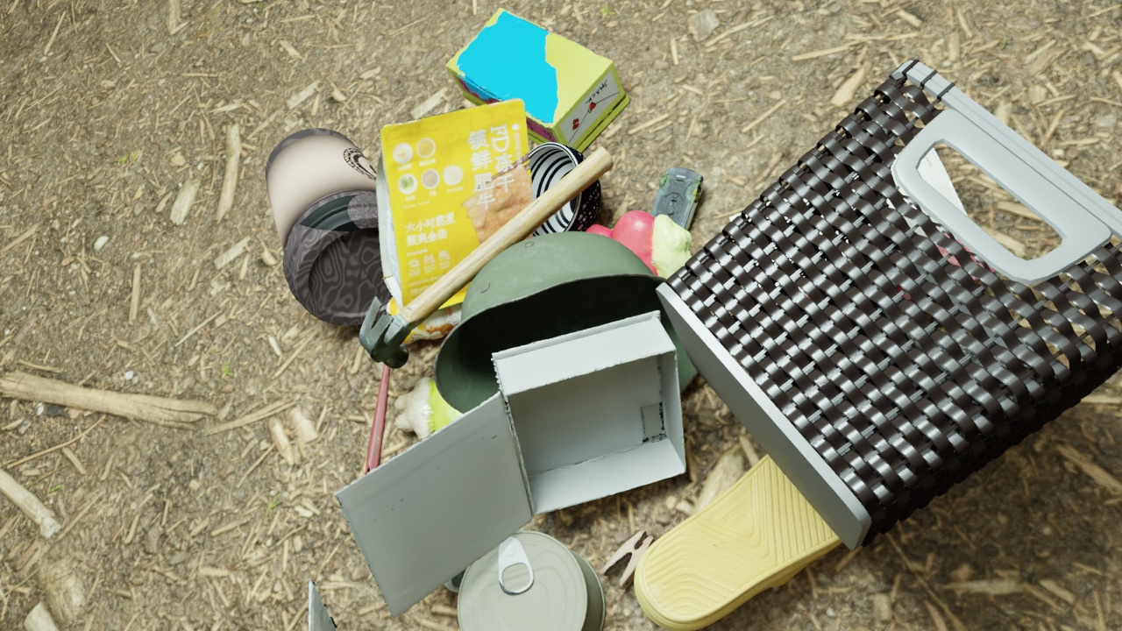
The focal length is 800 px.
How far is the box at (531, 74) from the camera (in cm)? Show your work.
Edges: (473, 38), (610, 122)
Actual size across the line of sight ≈ 21.0 cm
Size in the image = √((610 - 473)² + (122 - 38)²) = 161 px
Depth = focal length · actual size / size in the image = 800 · 21.0 / 161 = 104.3 cm
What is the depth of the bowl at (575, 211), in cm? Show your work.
Edges: (559, 143), (559, 232)
Actual size across the line of sight ≈ 10.6 cm
Size in the image = 232 - 143 = 89 px
Depth = focal length · actual size / size in the image = 800 · 10.6 / 89 = 95.3 cm
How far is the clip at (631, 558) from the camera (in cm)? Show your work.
Edges: (652, 535), (619, 587)
Actual size across the line of sight ≈ 6.0 cm
Size in the image = √((652 - 619)² + (587 - 535)²) = 62 px
Depth = focal length · actual size / size in the image = 800 · 6.0 / 62 = 77.4 cm
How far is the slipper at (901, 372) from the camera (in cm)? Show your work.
Edges: (748, 372), (1037, 373)
Actual size across the line of sight ≈ 27.7 cm
Size in the image = √((1037 - 748)² + (373 - 372)²) = 289 px
Depth = focal length · actual size / size in the image = 800 · 27.7 / 289 = 76.7 cm
